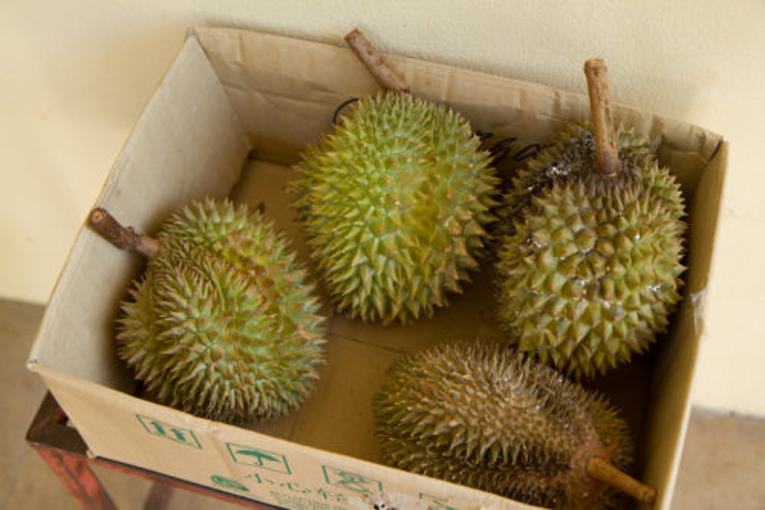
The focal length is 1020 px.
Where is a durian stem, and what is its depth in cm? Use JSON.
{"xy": [602, 118], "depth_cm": 92.2}
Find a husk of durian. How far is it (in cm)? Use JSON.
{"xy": [589, 247], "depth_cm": 92.0}
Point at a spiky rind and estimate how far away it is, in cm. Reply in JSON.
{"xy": [496, 425], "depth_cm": 91.9}
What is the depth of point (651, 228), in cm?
92.2
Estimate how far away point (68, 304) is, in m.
0.948
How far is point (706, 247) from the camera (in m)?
0.956
